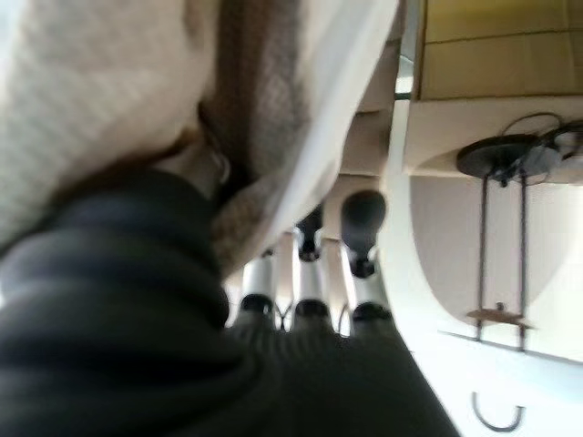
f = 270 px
the spot at pixel (466,191) depth from viewpoint:
772 mm
further back: the spot at pixel (513,66) or the spot at pixel (424,184):
the spot at pixel (424,184)
closer to camera (the spot at pixel (506,137) vs the spot at pixel (533,78)):
the spot at pixel (533,78)
range to the spot at pixel (450,106):
553 mm
